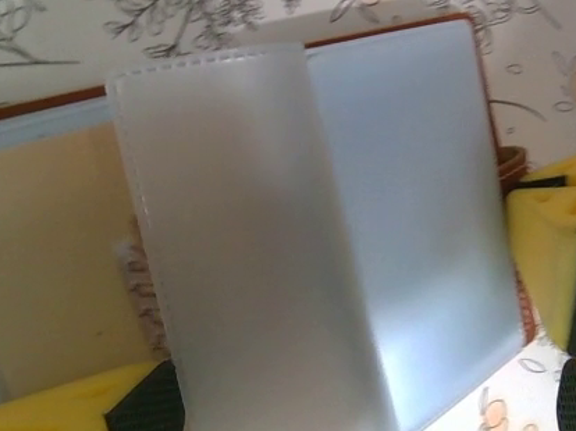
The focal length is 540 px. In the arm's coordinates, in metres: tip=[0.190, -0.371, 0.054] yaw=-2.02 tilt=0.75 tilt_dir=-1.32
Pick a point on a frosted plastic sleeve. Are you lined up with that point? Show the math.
Frosted plastic sleeve: at (259, 285)
Going straight down, the gripper lands at: (328, 365)
Gap right in the image ≈ -0.014 m
Gap up in the image ≈ 0.017 m
Image right, in the arm's axes = (cos(yaw), sin(yaw)) = (cos(-2.02), sin(-2.02)) = (-0.434, -0.901)
Image up, in the arm's axes = (-sin(yaw), cos(yaw)) = (0.901, -0.434)
Move = gap right × image right + gap up × image up = -0.014 × (-0.434, -0.901) + 0.017 × (0.901, -0.434) = (0.021, 0.005) m
Target = tip + move = (0.190, -0.371) + (0.021, 0.005) = (0.211, -0.366) m
Length of the move = √(0.021² + 0.005²) = 0.022 m
Lined up (within 0.02 m)? 0.022 ≥ 0.02, so no
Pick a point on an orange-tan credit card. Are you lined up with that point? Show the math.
Orange-tan credit card: at (36, 256)
Going straight down, the gripper lands at: (328, 365)
Gap right in the image ≈ -0.047 m
Gap up in the image ≈ 0.023 m
Image right, in the arm's axes = (cos(yaw), sin(yaw)) = (cos(-2.02), sin(-2.02)) = (-0.434, -0.901)
Image up, in the arm's axes = (-sin(yaw), cos(yaw)) = (0.901, -0.434)
Move = gap right × image right + gap up × image up = -0.047 × (-0.434, -0.901) + 0.023 × (0.901, -0.434) = (0.041, 0.032) m
Target = tip + move = (0.190, -0.371) + (0.041, 0.032) = (0.231, -0.339) m
Length of the move = √(0.041² + 0.032²) = 0.052 m
Lined up (within 0.02 m)? 0.052 ≥ 0.02, so no
